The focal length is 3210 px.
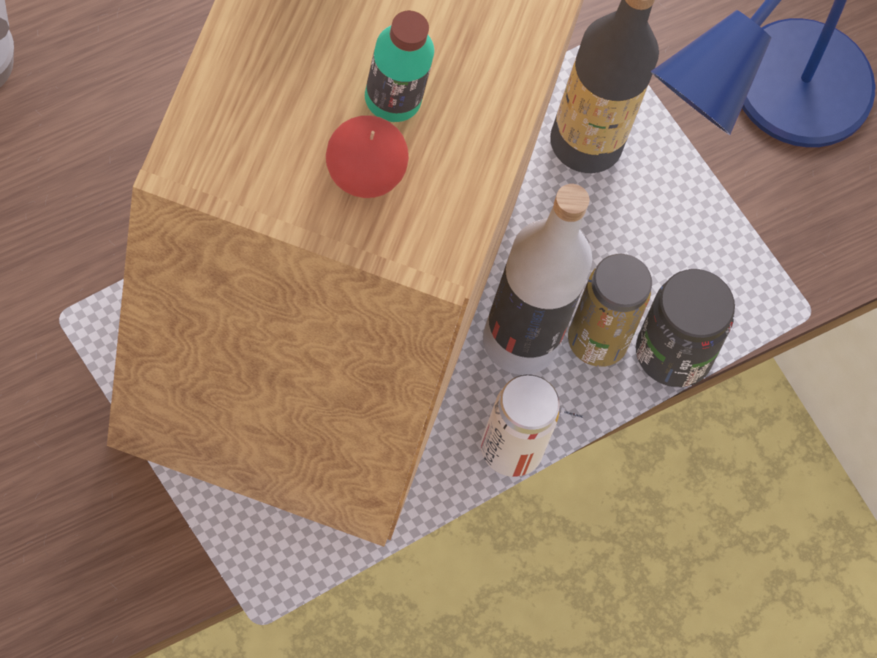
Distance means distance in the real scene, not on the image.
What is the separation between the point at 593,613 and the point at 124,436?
117.8cm

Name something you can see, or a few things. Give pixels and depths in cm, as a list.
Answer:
- bottle [400,68]: 255.2 cm

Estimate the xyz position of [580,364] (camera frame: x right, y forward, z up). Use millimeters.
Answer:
(140, 3148, -35)

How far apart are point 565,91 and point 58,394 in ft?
1.91

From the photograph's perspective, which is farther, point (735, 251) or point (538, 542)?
point (538, 542)

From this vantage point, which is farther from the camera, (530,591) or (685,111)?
(530,591)

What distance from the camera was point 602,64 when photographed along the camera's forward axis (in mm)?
3066

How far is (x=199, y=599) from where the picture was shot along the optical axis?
9.816 ft

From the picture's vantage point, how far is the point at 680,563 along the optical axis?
409.8 centimetres

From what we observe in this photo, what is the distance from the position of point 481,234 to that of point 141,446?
22.11 inches

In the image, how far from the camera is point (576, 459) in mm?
4140

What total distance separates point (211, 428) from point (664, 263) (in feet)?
1.76

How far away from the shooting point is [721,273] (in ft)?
10.54

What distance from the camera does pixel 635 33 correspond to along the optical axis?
3035mm

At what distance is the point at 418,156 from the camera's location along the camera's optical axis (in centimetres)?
261.6

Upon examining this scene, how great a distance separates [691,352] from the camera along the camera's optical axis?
10.072 feet

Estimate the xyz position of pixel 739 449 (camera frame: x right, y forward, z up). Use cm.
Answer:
(39.2, 417.7, -15.8)

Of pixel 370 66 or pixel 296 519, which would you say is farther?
pixel 296 519
